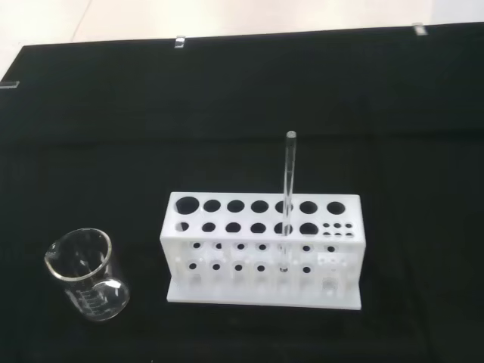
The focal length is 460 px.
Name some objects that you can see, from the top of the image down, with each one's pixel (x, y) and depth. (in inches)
1. clear plastic clip: [419, 29], 38.4 in
2. clear plastic clip: [180, 41], 39.2 in
3. glass stirring rod: [291, 136], 15.3 in
4. white test tube rack: [222, 248], 20.8 in
5. clear glass beaker: [82, 260], 21.1 in

